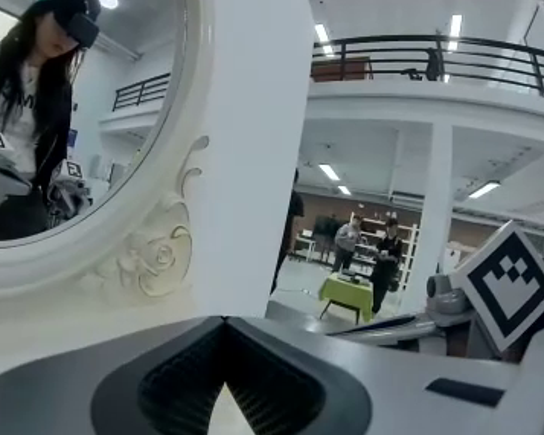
The camera sees pixel (151, 179) at a depth of 30.4 cm.
Measured from the camera, the closer of pixel (217, 199) and pixel (183, 196) is pixel (183, 196).
Pixel (139, 257) sits 31.5 cm from the camera.
From the lens, pixel (355, 49) is about 283.0 cm away.
Looking through the camera, pixel (198, 164) is about 39.3 cm away.
Pixel (201, 107) sits 35.7 cm from the camera.
